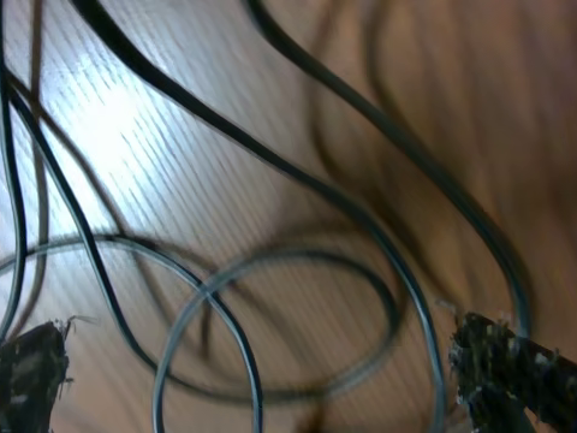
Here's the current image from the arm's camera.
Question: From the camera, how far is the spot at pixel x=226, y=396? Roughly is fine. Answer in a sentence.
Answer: In this image, the depth of the spot at pixel x=226, y=396 is roughly 198 millimetres.

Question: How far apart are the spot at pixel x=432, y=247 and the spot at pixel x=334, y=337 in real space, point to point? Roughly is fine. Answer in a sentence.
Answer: The actual distance between the spot at pixel x=432, y=247 and the spot at pixel x=334, y=337 is close to 58 millimetres.

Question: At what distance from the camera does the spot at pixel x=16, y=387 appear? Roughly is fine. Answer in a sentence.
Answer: Looking through the camera, the spot at pixel x=16, y=387 is about 69 millimetres away.

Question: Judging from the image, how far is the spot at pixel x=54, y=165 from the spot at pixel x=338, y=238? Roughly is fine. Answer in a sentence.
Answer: The direct distance between the spot at pixel x=54, y=165 and the spot at pixel x=338, y=238 works out to 126 millimetres.

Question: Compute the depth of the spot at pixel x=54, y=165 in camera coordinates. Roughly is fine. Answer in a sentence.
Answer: The range from the camera to the spot at pixel x=54, y=165 is 160 millimetres.

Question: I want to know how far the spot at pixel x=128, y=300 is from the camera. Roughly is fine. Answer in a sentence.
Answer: Measured from the camera, the spot at pixel x=128, y=300 is 182 millimetres away.

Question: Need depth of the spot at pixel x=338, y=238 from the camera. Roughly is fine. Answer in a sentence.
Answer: The spot at pixel x=338, y=238 has a depth from the camera of 162 millimetres.

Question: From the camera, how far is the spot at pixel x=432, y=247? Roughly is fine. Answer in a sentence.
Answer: Along the camera's viewing axis, the spot at pixel x=432, y=247 is 159 millimetres out.

